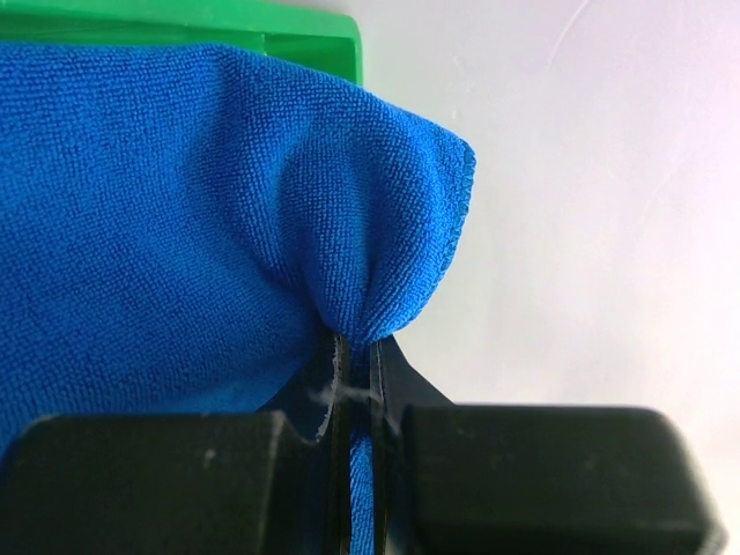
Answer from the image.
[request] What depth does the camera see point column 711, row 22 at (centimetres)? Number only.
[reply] 21.6
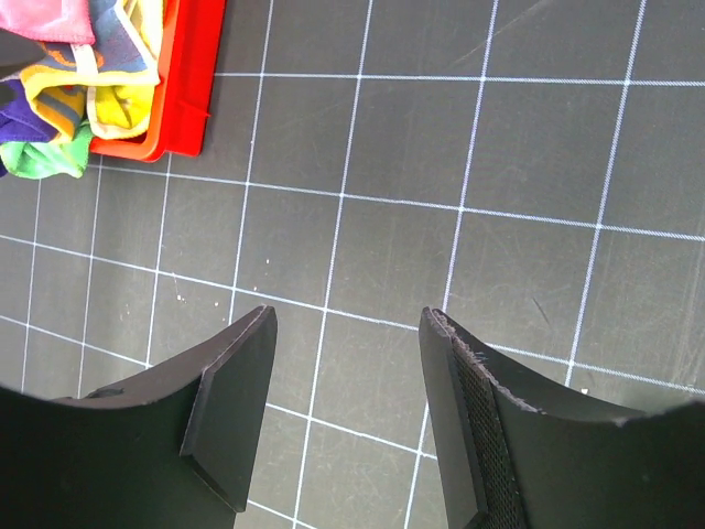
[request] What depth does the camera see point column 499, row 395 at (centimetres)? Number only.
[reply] 7.4
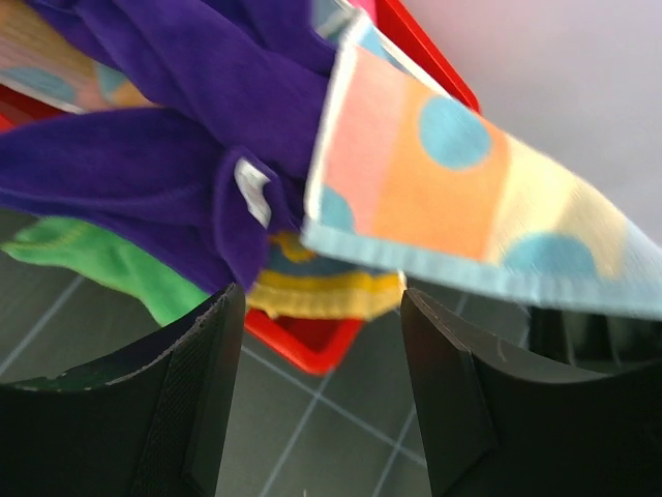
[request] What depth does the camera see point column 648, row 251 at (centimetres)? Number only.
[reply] 17.8
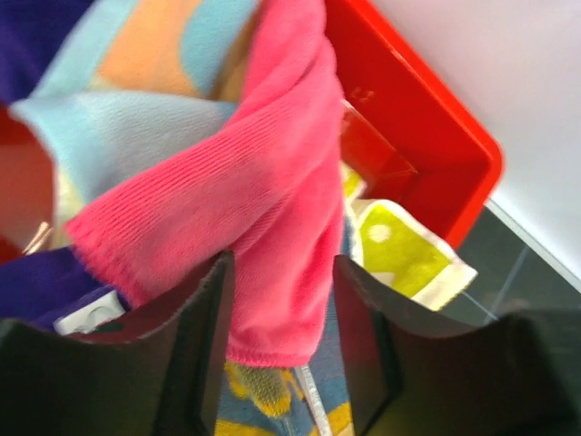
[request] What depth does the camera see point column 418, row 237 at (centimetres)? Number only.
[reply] 24.7
